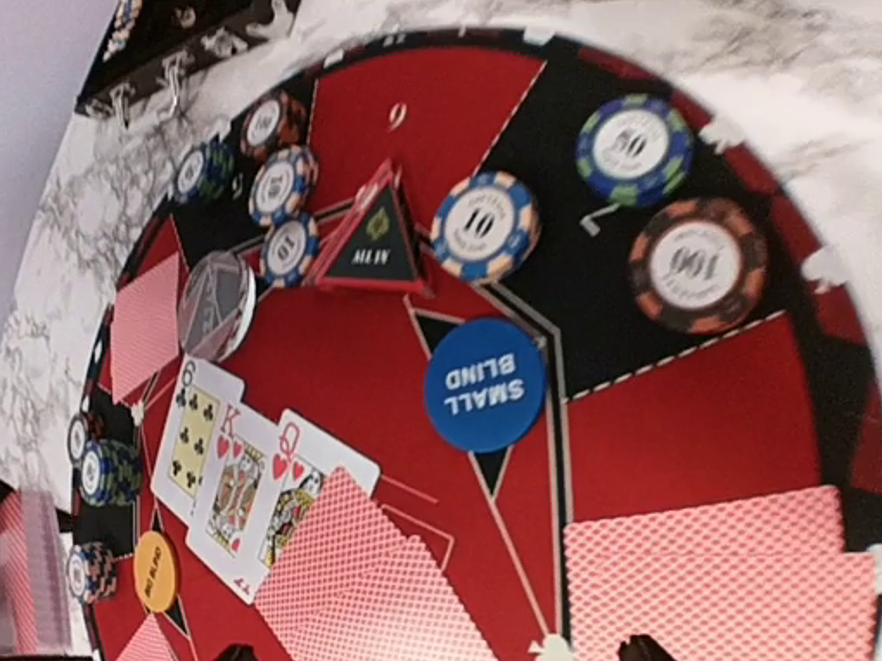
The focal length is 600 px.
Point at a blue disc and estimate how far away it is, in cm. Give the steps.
Position in the image: (488, 376)
Edge pixels: (485, 319), (485, 452)
Size in pixels = 452 − 319 = 133 px
True size ≈ 4.8 cm
Depth = focal length × true size ÷ size in pixels = 600 × 4.8 ÷ 133 = 21.7 cm
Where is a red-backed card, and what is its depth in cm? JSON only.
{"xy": [396, 653], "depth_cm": 21.7}
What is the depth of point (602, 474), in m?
0.187
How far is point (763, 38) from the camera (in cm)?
17.5
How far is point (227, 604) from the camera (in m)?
0.277
